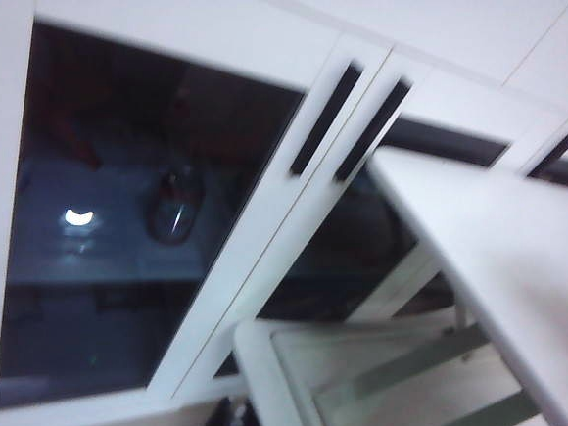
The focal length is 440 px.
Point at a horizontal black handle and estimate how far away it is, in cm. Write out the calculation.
Location: (352, 73)
Edges: (293, 172), (357, 66)
Size in pixels = sqrt((357 - 293)**2 + (172 - 66)**2) = 124 px
True size ~ 14.9 cm
Distance from the camera = focal length * true size / size in pixels = 440 * 14.9 / 124 = 52.9 cm
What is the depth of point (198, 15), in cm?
39.3
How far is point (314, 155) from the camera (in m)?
0.564
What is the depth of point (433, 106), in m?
0.562
